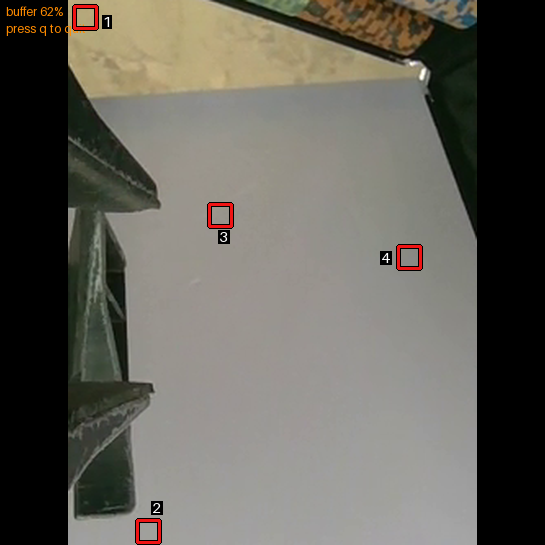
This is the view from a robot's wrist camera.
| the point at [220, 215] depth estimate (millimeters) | 649 |
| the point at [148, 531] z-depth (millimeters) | 577 |
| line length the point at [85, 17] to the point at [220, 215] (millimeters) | 202 |
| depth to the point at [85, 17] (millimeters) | 534 |
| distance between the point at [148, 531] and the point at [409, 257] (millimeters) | 328 |
